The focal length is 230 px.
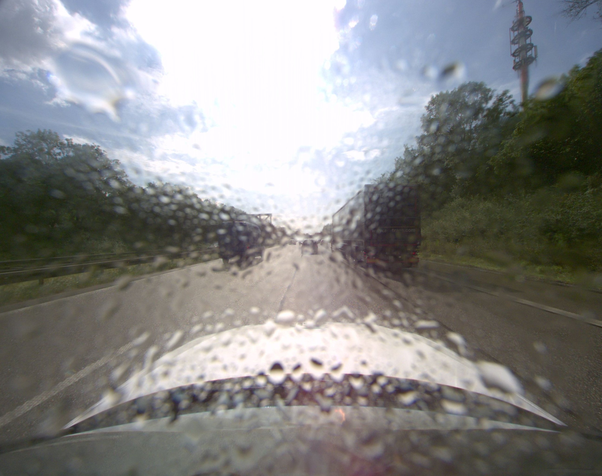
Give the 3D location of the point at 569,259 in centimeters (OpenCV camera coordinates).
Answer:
(1134, 95, 965)

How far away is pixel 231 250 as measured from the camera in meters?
12.7

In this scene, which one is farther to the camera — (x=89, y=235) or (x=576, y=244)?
(x=89, y=235)

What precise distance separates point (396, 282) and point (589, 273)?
8.08 meters

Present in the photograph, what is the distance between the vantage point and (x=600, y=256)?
8.70m

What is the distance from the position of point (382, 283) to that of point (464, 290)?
7.53 feet

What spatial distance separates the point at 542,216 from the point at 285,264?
44.5ft

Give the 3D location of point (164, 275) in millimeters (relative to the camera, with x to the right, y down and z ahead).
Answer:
(-6324, 1720, 10089)

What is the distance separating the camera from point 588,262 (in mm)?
9078

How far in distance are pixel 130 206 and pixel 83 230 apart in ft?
45.7

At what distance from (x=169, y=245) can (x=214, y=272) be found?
49733 mm

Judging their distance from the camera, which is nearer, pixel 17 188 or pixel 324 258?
pixel 324 258

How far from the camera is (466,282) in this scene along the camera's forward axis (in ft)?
25.3

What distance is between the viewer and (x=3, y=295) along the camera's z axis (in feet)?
19.1

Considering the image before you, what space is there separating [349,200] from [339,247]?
7.11 metres

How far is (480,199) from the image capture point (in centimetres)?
2321

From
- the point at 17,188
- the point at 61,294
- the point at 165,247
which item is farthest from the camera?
the point at 165,247

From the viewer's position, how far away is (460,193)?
24.3 meters

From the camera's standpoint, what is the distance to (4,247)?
82.1 ft

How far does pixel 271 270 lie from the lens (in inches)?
451

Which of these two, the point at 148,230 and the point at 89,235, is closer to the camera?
the point at 89,235

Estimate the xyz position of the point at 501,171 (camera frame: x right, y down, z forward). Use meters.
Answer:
(14.65, -4.80, 16.78)

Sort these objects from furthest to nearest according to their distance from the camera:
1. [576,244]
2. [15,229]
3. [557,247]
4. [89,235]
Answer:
1. [89,235]
2. [15,229]
3. [557,247]
4. [576,244]
